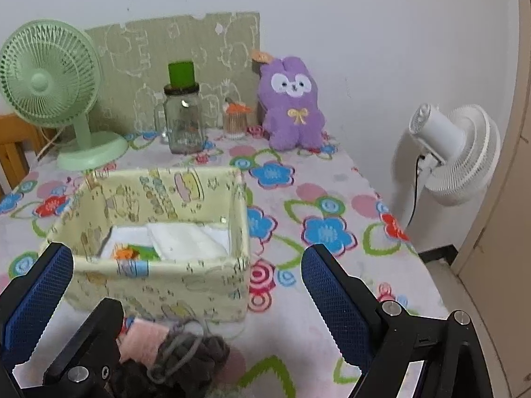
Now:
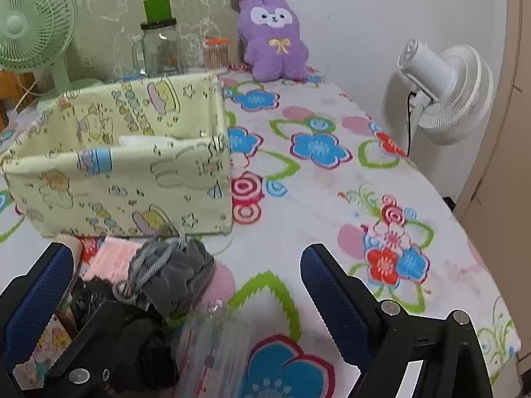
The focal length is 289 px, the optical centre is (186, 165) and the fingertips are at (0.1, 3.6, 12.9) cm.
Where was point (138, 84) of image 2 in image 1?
[165, 172]
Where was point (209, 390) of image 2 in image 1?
out of view
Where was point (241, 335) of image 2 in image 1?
out of view
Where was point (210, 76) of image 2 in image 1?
[234, 171]
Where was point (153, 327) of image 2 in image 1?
out of view
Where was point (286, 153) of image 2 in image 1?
[298, 239]
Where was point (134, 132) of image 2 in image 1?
[159, 215]
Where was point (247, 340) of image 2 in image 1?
out of view
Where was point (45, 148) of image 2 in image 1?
[77, 231]
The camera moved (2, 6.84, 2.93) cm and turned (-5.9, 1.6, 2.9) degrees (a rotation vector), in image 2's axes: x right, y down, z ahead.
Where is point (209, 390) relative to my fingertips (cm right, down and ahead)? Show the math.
Match in image 1: out of view, so can't triangulate
Depth ≈ 13.2 cm
Right of the camera ≈ 1.3 cm
Down from the camera ≈ 13.3 cm
From the fingertips = (right, down, depth) − fingertips = (1.3, 13.3, 13.2) − (0.1, 3.6, 12.9) = (1.2, 9.7, 0.3) cm
Between the fingers? no
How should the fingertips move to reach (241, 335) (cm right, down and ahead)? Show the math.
Match in image 1: out of view, so can't triangulate
Depth ≈ 16.3 cm
Right of the camera ≈ 3.6 cm
Down from the camera ≈ 11.1 cm
From the fingertips = (right, down, depth) − fingertips = (3.6, 11.1, 16.3) − (0.1, 3.6, 12.9) = (3.5, 7.5, 3.4) cm
Between the fingers? no
